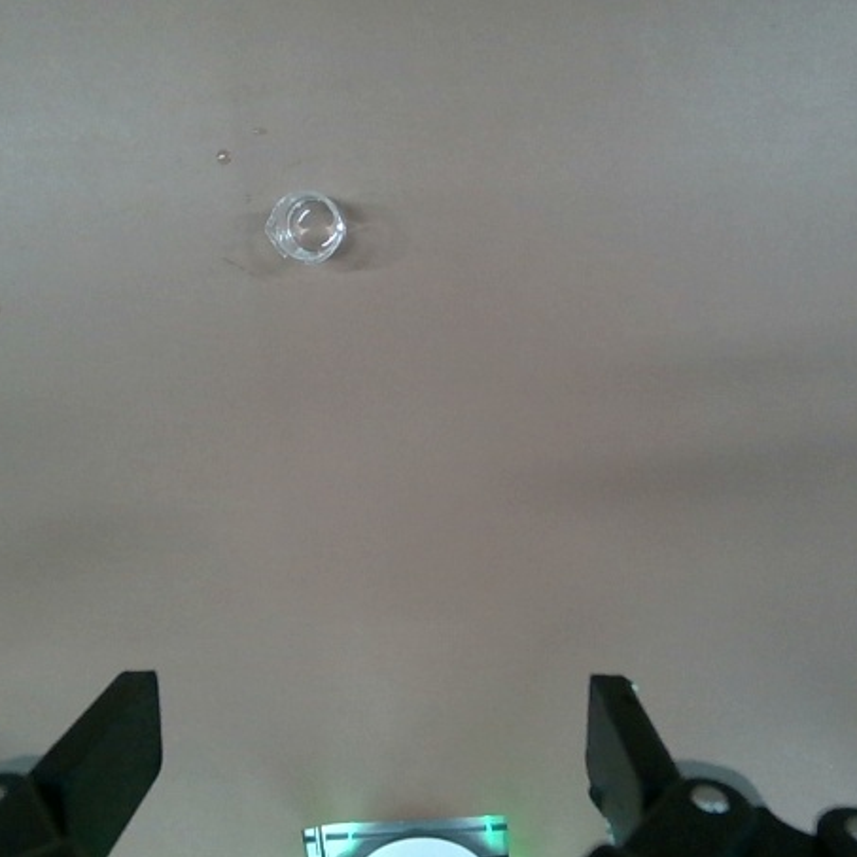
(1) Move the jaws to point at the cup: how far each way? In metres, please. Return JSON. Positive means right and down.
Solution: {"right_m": -0.077, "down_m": -0.161}
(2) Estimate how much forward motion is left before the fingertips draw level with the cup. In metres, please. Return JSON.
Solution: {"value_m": 0.405}
